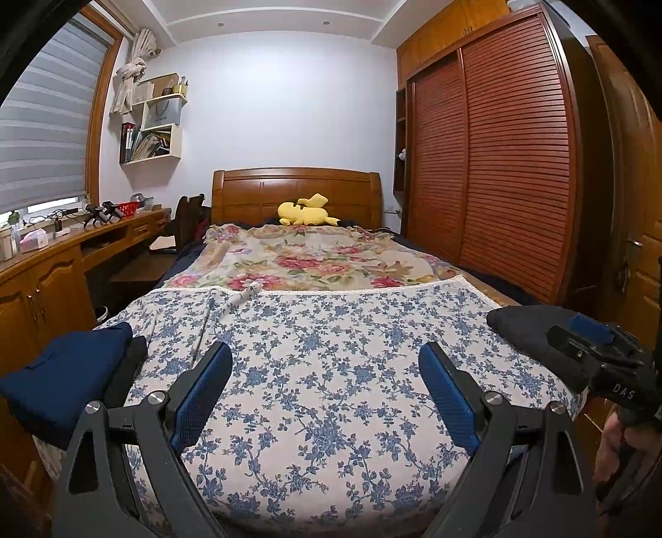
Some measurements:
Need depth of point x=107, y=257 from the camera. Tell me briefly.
Relative to the camera, point x=107, y=257 sits at a depth of 104.0 centimetres.
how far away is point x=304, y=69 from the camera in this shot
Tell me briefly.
From the lens, point x=304, y=69 is about 169.6 centimetres away.
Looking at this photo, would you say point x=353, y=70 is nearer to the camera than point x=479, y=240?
Nope.
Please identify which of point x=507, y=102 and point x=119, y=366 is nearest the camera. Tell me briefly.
The nearer to the camera, of point x=507, y=102 and point x=119, y=366, is point x=119, y=366.
